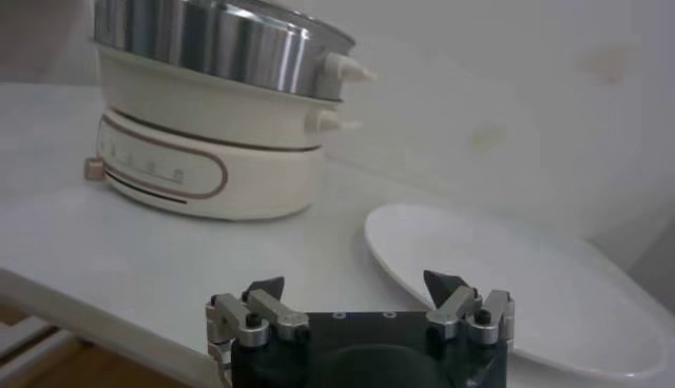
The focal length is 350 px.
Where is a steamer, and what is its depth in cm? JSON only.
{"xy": [211, 105], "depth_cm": 32.4}
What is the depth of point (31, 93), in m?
0.682
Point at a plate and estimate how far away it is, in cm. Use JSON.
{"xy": [496, 274], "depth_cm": 42.2}
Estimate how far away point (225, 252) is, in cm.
33.3
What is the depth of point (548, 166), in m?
0.681
